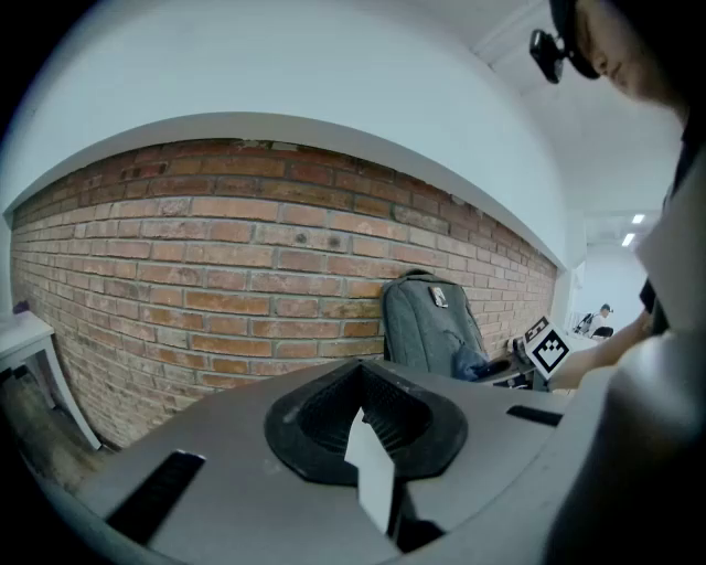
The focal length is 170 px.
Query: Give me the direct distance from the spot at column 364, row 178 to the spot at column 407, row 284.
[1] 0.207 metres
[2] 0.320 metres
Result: [2] 0.320 metres
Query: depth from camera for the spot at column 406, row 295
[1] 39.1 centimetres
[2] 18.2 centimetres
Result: [1] 39.1 centimetres
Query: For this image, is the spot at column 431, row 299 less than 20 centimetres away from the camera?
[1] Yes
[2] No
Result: [2] No
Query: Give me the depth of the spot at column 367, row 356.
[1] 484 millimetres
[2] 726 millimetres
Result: [1] 484 millimetres
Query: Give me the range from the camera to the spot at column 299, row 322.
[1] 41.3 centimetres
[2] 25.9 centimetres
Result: [1] 41.3 centimetres
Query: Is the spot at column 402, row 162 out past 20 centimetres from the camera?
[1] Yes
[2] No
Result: [1] Yes
